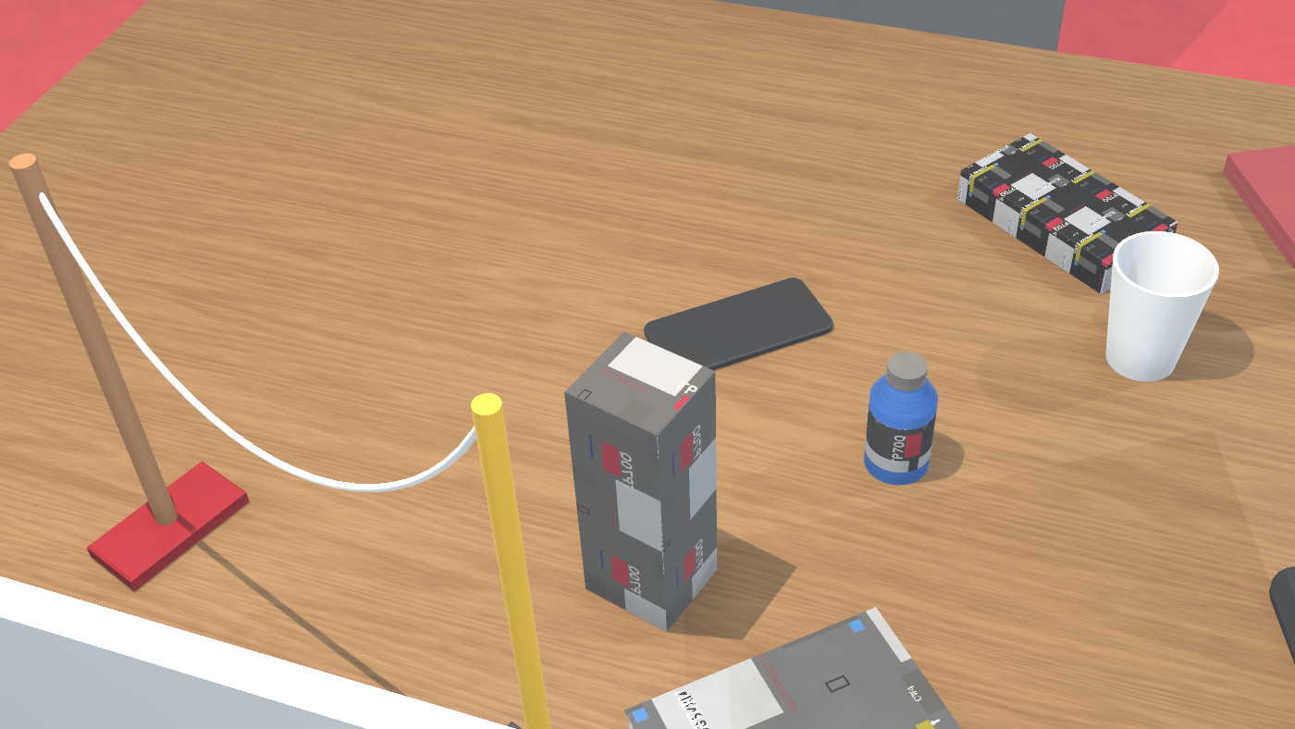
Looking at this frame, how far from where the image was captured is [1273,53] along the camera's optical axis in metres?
2.814

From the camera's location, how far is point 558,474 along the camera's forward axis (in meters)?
1.198

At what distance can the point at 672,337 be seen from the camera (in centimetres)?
129.6

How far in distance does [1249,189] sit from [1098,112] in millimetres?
189

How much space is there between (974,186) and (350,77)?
2.253 ft

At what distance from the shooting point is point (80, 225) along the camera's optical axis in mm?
1455

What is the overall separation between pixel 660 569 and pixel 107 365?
1.345 ft

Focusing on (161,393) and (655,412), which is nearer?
(655,412)

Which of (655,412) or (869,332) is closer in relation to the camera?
(655,412)

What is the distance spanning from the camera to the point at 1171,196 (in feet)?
4.671

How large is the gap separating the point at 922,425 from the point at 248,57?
0.928 meters

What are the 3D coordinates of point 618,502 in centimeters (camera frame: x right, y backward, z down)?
(-2.0, -101.3, 9.4)

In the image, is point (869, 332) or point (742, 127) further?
point (742, 127)

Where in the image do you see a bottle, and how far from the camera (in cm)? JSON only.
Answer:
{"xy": [901, 421], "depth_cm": 112.6}

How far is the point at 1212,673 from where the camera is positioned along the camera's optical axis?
1.041m

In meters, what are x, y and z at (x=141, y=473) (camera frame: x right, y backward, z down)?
(-0.377, -1.112, 0.081)

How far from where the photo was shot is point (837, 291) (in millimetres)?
1343

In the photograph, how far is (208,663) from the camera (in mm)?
669
